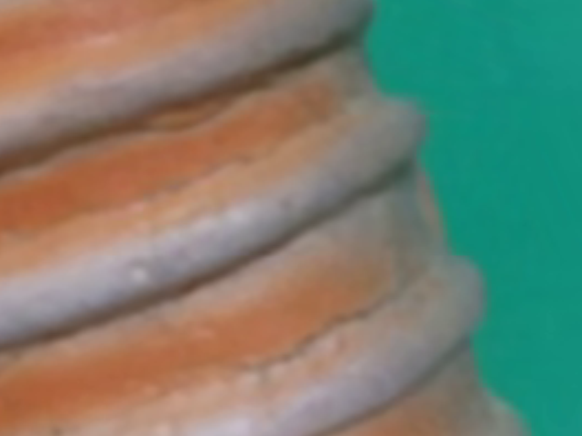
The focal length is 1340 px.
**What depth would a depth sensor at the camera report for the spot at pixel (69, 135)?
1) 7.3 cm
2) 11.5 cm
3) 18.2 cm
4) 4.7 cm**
2)

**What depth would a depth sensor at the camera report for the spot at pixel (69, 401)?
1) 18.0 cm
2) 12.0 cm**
2)

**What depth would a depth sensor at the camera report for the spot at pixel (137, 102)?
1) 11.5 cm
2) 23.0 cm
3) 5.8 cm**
1)

